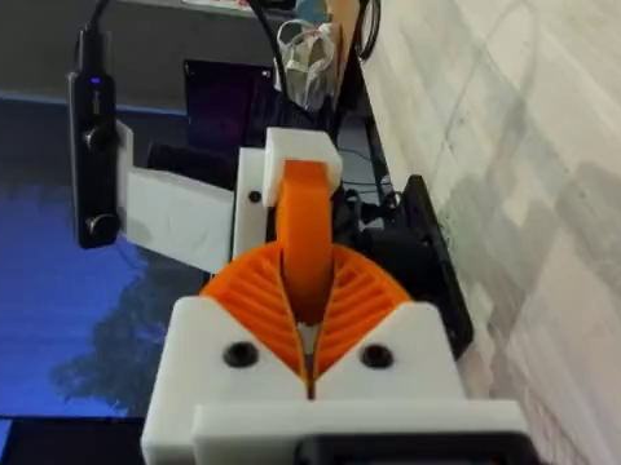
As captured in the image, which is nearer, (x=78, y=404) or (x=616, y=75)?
(x=616, y=75)

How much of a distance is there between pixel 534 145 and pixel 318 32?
3.983 feet

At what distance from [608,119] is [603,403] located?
5.91 inches

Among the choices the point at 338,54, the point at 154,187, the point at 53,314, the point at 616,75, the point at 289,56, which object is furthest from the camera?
the point at 53,314

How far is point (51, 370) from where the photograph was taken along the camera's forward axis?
225.7 cm

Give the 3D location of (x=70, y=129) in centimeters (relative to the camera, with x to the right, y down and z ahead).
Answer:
(-16.0, -6.9, 31.0)

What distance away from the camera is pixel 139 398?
226.4 centimetres

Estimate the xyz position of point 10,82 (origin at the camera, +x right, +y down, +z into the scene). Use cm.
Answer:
(-217.4, -109.6, 335.6)

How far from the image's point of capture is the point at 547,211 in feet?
0.992

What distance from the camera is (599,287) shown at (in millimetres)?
256

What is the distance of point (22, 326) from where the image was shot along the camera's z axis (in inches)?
92.87

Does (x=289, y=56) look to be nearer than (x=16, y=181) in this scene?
Yes

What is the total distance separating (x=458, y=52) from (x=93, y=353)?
2396 millimetres

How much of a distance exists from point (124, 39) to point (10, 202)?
1377mm

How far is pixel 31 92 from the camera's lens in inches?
134.56

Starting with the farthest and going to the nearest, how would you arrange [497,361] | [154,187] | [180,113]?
[180,113], [497,361], [154,187]

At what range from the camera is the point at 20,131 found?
3.230 m

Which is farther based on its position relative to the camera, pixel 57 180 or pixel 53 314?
pixel 57 180

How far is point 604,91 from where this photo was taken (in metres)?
0.262

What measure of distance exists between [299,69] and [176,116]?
2.499 m

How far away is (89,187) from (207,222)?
8.9 cm

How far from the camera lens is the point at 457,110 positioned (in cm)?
43.5

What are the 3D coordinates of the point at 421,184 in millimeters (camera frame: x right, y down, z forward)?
(115, -51, 497)
